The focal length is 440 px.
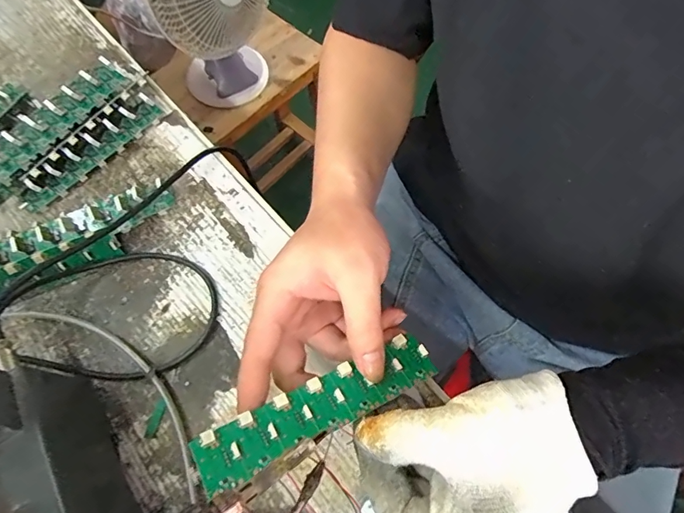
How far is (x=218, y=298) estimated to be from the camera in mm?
336

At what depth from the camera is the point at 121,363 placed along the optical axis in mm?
321

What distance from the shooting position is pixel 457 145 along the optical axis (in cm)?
35.6

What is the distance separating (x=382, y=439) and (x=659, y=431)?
0.130 metres

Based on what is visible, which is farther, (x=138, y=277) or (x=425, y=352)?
(x=138, y=277)

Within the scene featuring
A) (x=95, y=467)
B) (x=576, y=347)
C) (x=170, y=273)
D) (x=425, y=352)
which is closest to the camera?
(x=425, y=352)

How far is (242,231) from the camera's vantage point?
0.358 meters

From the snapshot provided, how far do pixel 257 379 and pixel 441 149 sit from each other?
0.335 meters

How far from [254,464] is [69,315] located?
0.700 feet

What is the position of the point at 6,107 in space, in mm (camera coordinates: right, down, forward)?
(-306, -136, 415)

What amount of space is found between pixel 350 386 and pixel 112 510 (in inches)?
7.03

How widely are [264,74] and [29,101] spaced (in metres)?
0.477

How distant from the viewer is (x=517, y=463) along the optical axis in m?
0.190

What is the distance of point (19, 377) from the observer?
25.6cm

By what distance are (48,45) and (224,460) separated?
450 millimetres

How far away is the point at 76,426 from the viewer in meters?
0.304

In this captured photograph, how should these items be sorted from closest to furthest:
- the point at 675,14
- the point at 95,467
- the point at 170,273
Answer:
1. the point at 675,14
2. the point at 95,467
3. the point at 170,273

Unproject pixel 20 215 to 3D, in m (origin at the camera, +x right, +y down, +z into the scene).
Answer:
(-0.267, -0.034, 0.378)

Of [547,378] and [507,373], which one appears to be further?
[507,373]

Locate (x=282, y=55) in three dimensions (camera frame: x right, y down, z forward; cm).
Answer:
(-11.4, -39.0, 85.7)

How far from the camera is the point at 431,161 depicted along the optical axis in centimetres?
47.9

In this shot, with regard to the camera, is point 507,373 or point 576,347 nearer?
point 576,347

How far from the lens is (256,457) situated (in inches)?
8.71
